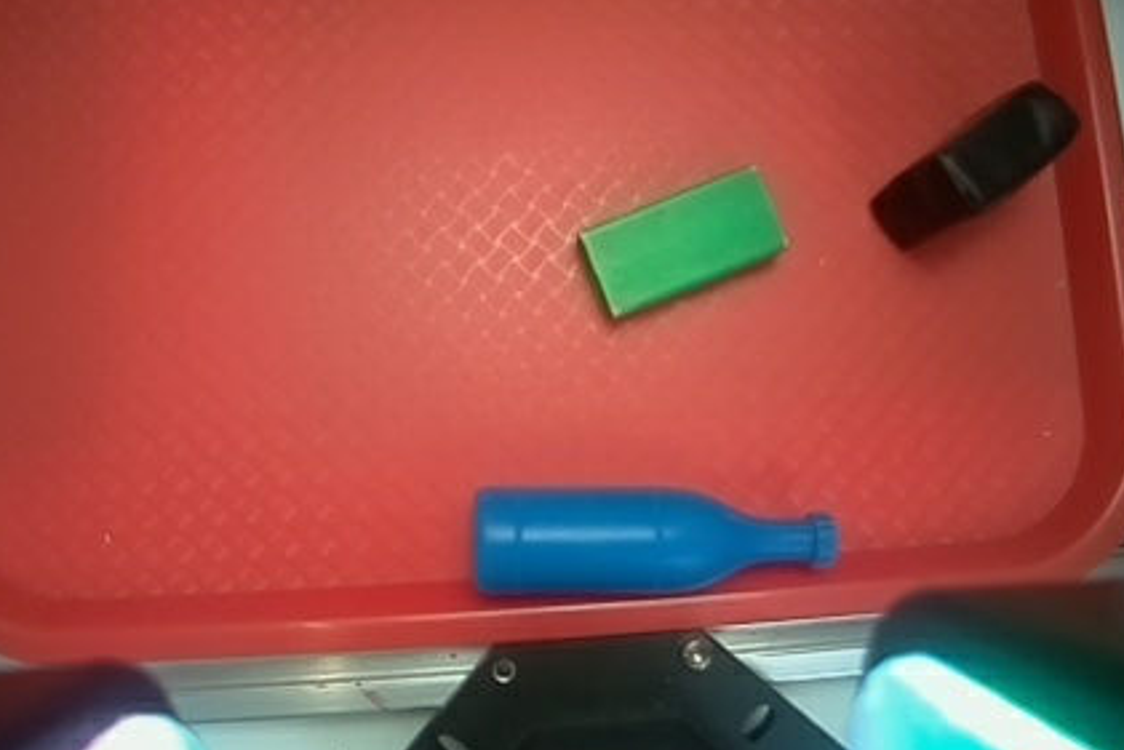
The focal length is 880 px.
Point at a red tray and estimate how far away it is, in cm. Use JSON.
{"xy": [265, 612], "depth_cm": 26.9}
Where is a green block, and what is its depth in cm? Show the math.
Position in the image: (684, 241)
Edges: (594, 279), (776, 207)
Size in pixels = sqrt((776 - 594)**2 + (279 - 207)**2) = 196 px
Real size ~ 6.4 cm
Depth = focal length * real size / size in pixels = 880 * 6.4 / 196 = 28.7 cm
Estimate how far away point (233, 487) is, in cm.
28.1
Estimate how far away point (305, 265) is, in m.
0.287
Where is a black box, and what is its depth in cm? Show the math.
Position in the image: (973, 166)
Edges: (888, 234), (1066, 102)
Size in pixels = sqrt((1066 - 888)**2 + (234 - 102)**2) = 222 px
Real size ~ 6.4 cm
Depth = focal length * real size / size in pixels = 880 * 6.4 / 222 = 25.4 cm
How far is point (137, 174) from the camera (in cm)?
28.7
